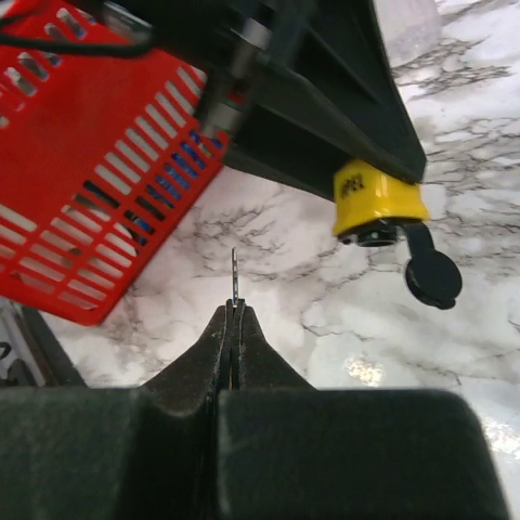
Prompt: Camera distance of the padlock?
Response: 0.177 m.

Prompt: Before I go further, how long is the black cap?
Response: 0.029 m.

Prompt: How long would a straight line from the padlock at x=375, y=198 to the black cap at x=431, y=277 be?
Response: 0.040 m.

